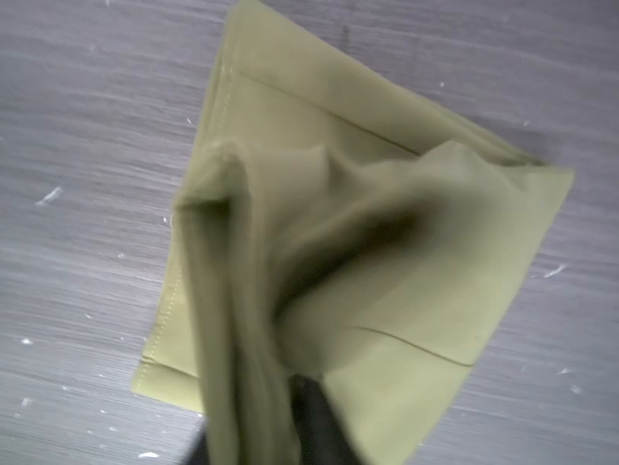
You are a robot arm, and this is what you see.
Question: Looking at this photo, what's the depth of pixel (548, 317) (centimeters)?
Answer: Depth: 19.6cm.

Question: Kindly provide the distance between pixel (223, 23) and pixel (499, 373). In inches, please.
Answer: It's about 11.1in.

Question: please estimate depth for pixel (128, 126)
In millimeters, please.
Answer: Estimated at 152mm.

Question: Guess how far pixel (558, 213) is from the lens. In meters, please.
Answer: Looks like 0.181m.

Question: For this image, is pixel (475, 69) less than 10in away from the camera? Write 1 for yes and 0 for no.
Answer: 1

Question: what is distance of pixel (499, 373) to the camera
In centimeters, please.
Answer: About 20.4cm.

